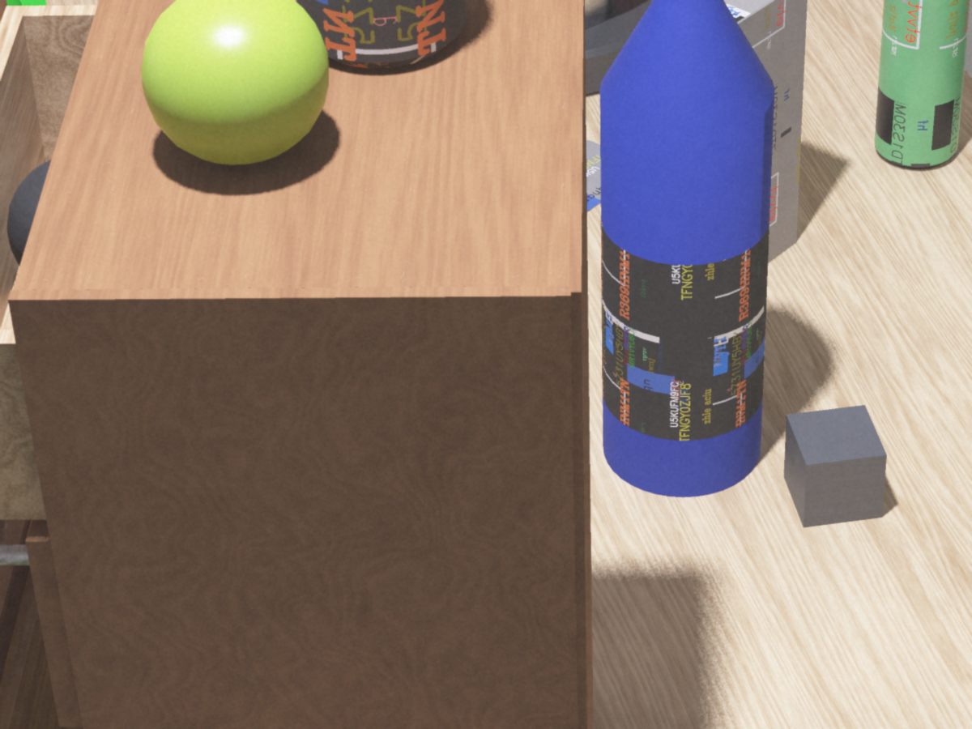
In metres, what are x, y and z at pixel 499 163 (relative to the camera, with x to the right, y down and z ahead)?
(0.005, -0.071, 0.941)

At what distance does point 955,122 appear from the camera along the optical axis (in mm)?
1682

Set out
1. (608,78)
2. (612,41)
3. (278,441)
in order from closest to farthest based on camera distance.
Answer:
(278,441), (608,78), (612,41)

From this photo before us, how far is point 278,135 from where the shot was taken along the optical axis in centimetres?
92.1

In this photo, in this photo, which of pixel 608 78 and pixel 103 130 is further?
pixel 608 78

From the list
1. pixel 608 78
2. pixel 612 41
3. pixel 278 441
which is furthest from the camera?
pixel 612 41

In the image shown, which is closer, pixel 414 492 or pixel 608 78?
pixel 414 492

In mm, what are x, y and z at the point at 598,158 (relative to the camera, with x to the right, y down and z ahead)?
(72, -133, 1717)

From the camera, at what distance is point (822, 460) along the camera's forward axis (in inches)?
55.16

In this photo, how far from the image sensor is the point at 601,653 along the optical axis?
53.28 inches

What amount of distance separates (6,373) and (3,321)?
0.136 metres

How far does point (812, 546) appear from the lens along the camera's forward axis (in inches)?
55.62

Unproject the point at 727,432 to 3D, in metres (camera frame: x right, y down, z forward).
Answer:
(0.130, 0.036, 1.428)

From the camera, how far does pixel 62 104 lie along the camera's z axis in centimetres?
111.2

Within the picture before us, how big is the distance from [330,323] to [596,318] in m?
0.705

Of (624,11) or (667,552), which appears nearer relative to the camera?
(667,552)

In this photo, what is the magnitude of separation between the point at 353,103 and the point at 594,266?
65.8cm

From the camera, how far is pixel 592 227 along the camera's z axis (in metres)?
1.657

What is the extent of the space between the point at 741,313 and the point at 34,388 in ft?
1.832

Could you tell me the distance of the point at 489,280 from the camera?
2.903 ft

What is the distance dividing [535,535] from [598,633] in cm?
43.4

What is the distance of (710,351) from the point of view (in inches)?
54.70

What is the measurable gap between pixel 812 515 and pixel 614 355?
0.136 meters
